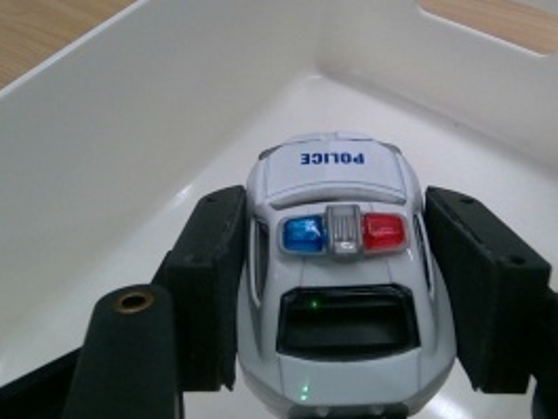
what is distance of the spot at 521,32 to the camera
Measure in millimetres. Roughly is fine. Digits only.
290
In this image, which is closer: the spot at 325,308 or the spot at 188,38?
spot at 325,308
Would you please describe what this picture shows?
A white toy police car with blue and red roof lights sits between two black gripper fingers, over a white plastic tub on a wooden surface.
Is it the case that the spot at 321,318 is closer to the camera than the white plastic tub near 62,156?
Yes
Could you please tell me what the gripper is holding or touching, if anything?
The gripper has a toy police car between its two black fingers.
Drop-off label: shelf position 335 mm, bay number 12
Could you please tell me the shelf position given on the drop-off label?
The shelf position on the label is 335 mm.
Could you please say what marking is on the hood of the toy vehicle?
The word "POLICE" in blue letters
